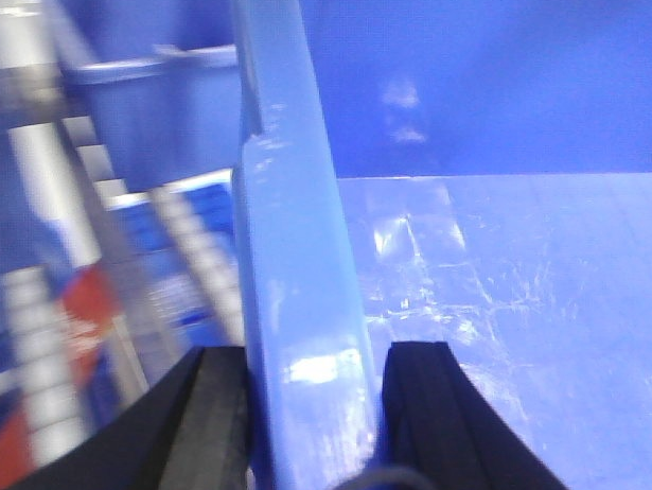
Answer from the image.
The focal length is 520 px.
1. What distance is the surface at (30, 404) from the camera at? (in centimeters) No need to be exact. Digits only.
42
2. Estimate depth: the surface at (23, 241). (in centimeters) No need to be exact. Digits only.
48
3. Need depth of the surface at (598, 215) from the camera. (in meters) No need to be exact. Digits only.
0.35
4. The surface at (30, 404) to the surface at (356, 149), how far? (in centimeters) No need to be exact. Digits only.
33
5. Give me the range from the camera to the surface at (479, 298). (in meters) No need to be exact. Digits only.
0.31
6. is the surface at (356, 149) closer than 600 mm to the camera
Yep
